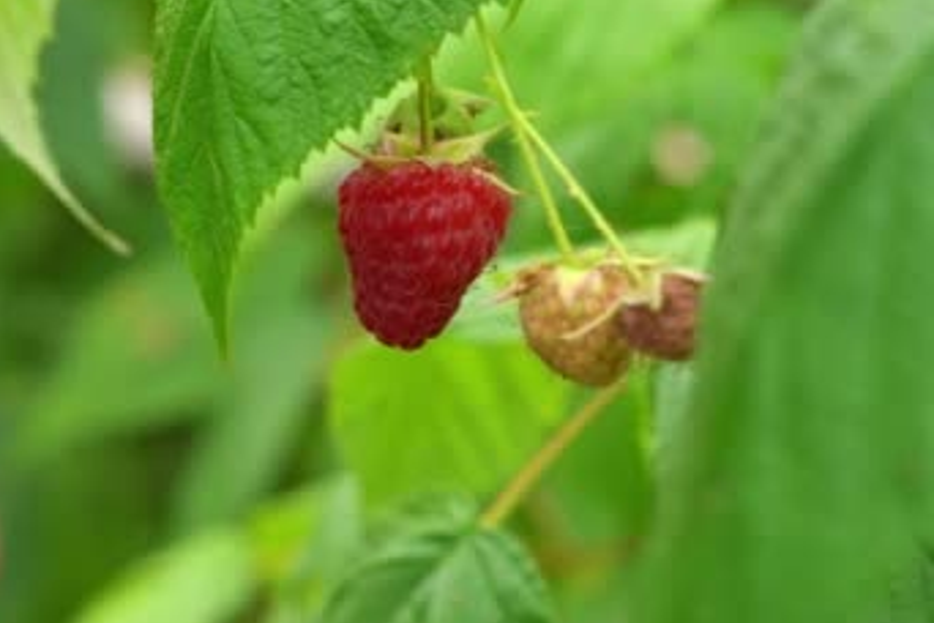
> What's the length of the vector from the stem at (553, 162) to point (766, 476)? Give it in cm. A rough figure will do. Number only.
9
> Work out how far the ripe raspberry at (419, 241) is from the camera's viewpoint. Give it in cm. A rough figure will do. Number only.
38
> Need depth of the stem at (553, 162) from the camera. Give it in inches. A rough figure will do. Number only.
15
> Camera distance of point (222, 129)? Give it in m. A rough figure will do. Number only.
0.36
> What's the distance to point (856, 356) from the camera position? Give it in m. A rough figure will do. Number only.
0.30
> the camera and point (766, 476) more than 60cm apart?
no
